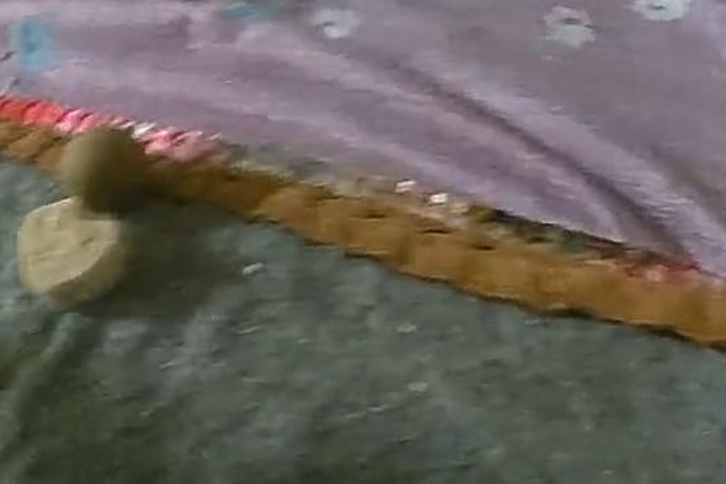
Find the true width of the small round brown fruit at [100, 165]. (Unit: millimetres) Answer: roughly 23 mm
